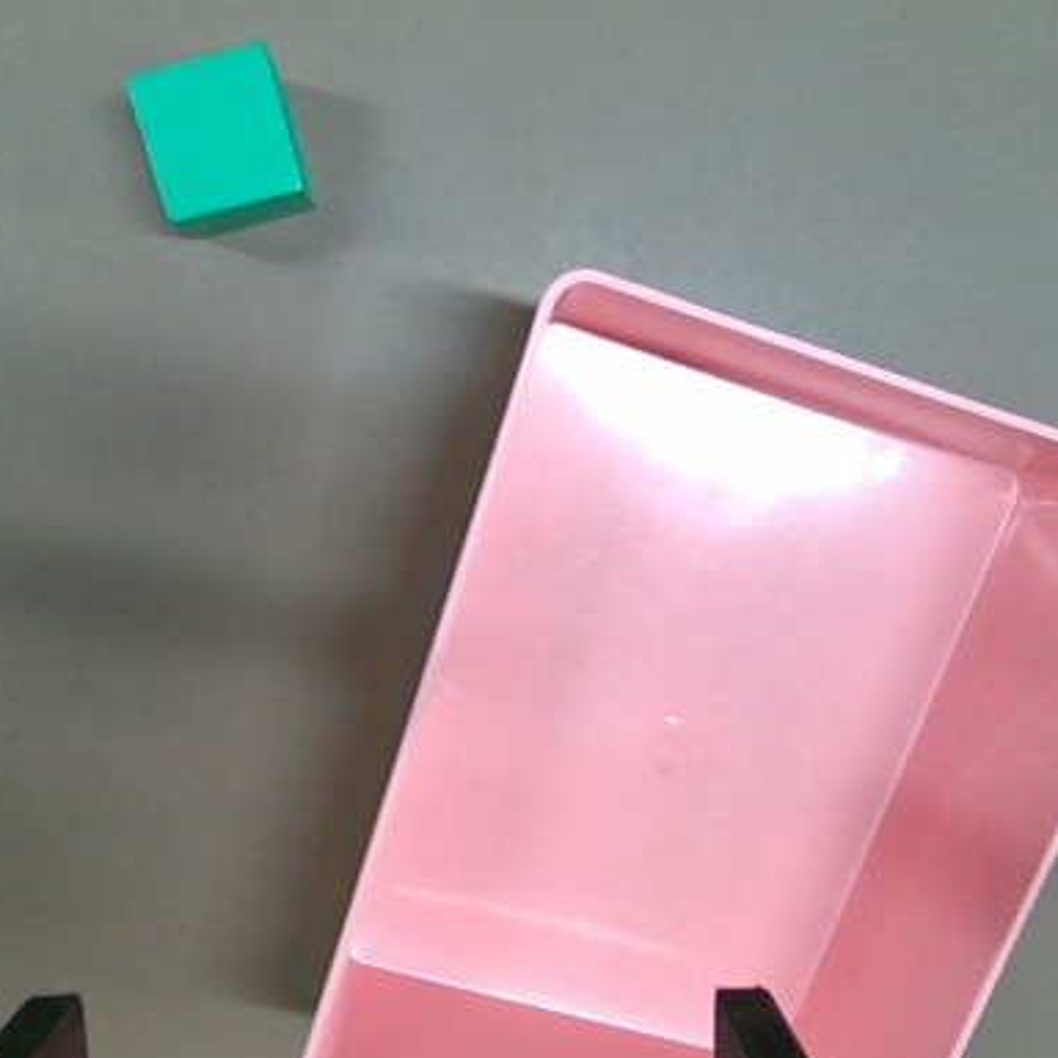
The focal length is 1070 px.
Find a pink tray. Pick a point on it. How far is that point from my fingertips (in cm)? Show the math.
Where the fingertips would meet: at (401, 1007), depth: about 16.4 cm
Pink tray: at (792, 643), depth: about 46.0 cm
Forward = object depth - fingertip depth = 46.0 - 16.4 = 29.6 cm
Right of the fingertips: about 14.9 cm
Down from the fingertips: about -4.9 cm
Straight-line distance = sqrt(forward^2 + right^2 + down^2) = sqrt(29.6^2 + 14.9^2 + (-4.9)^2) = 33.5 cm
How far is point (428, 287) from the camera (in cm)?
41.8
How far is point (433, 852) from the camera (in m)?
0.477
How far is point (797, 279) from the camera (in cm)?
42.4
